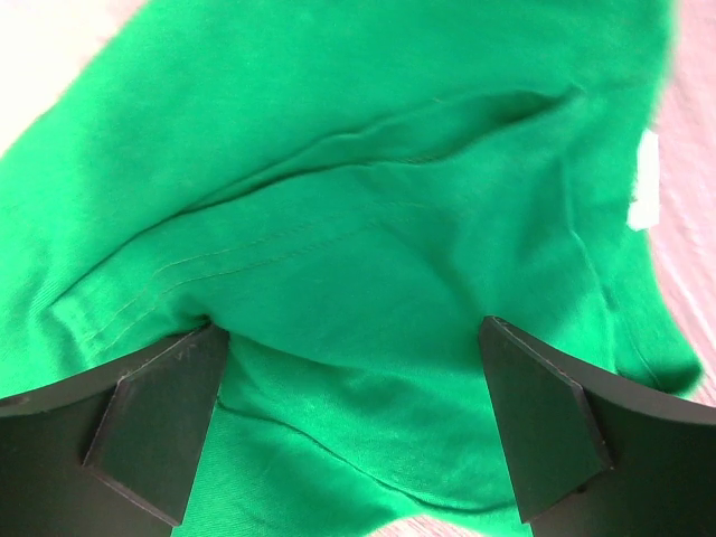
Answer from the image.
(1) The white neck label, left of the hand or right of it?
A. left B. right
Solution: B
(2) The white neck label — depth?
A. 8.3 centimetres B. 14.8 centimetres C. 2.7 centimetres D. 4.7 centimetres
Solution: B
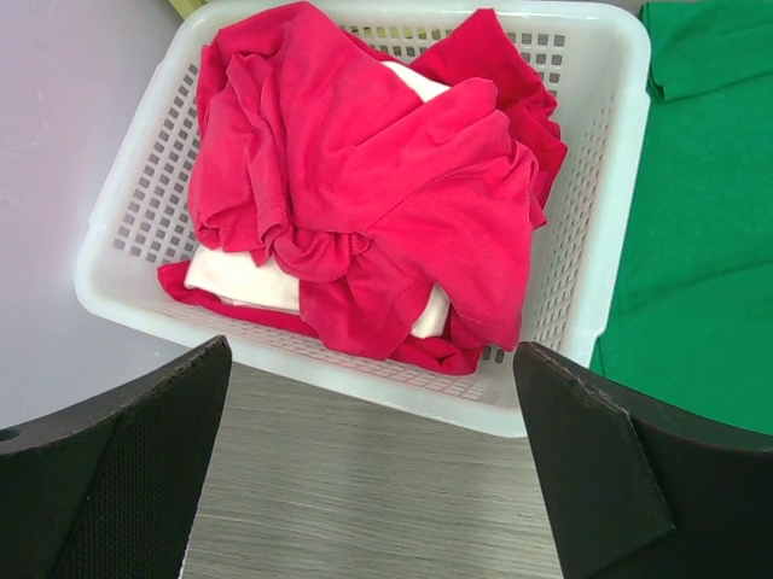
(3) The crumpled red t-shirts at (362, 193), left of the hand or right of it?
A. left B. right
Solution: A
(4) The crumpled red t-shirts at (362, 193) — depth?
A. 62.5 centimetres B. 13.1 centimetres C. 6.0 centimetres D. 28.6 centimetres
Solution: D
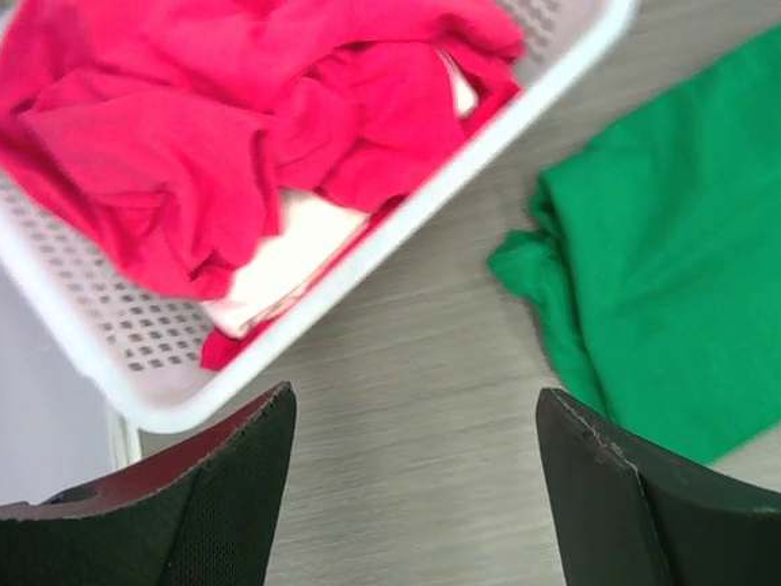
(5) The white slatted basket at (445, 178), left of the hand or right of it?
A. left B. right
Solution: B
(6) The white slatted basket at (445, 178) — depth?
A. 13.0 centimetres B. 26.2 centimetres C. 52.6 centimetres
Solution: B
